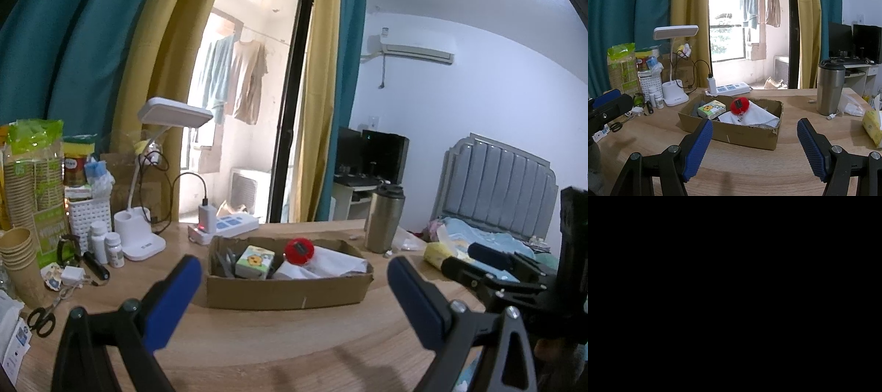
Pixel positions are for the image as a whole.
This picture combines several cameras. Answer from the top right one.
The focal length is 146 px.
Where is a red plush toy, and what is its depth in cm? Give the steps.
Position in the image: (739, 106)
Endpoints: (731, 112), (748, 99)
Apparent span = √((748 − 731)² + (112 − 99)²) = 21 px
Actual span ≈ 5.4 cm
Distance from the camera = focal length × actual span ÷ apparent span = 146 × 5.4 ÷ 21 = 37.5 cm
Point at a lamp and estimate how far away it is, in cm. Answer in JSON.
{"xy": [674, 94], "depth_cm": 53.6}
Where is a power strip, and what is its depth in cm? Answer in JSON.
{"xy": [731, 88], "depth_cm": 60.5}
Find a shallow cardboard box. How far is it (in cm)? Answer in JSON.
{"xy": [743, 137], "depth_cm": 29.9}
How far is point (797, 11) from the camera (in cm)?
120.2
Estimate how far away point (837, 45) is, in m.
1.434
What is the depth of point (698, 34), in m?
0.679
